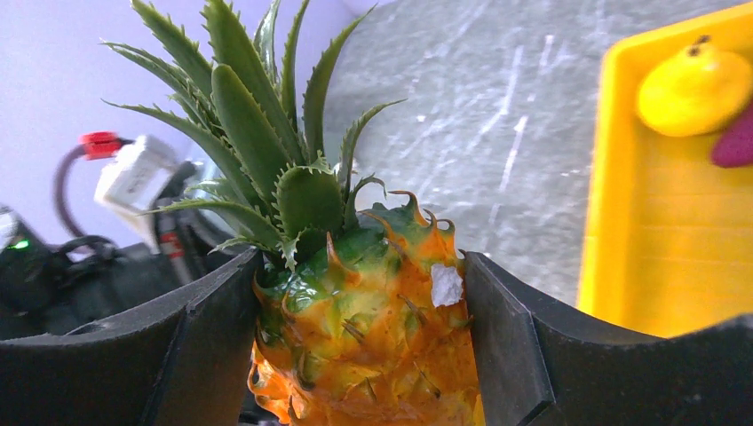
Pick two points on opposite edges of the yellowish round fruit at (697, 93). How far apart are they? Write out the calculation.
Physical size ≈ 7.0 cm
Edge pixels: (666, 57), (724, 125)
Apparent size = √((724 - 666)² + (125 - 57)²) = 89 px
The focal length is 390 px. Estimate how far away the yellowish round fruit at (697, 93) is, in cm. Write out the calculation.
Distance from the camera = focal length × physical size / apparent size = 390 × 7.0 / 89 = 30.7 cm
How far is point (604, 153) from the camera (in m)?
0.322
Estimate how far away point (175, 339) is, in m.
0.078
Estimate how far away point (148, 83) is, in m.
0.655
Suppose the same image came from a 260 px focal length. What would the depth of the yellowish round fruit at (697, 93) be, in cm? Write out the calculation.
Distance from the camera = focal length × physical size / apparent size = 260 × 7.0 / 89 = 20.4 cm
